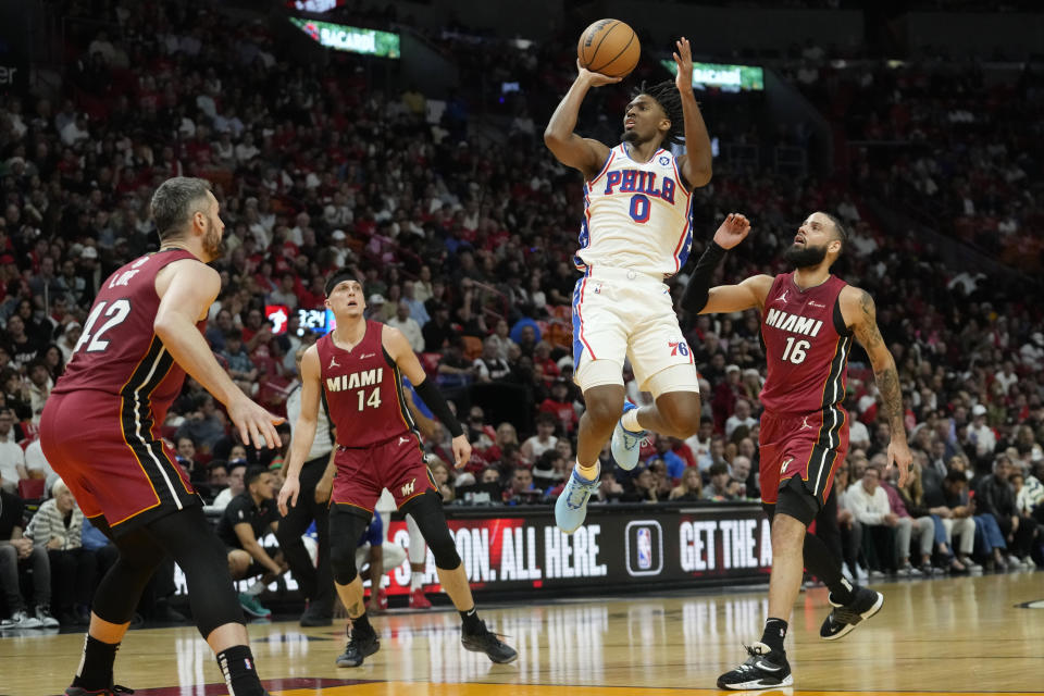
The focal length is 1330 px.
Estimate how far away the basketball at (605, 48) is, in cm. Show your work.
Edge pixels: (577, 48), (641, 48)
Actual size: about 32.8 cm
Size in pixels = 641 - 577 = 64 px
Distance = focal length * actual size / size in pixels = 1330 * 32.8 / 64 = 681.6 cm
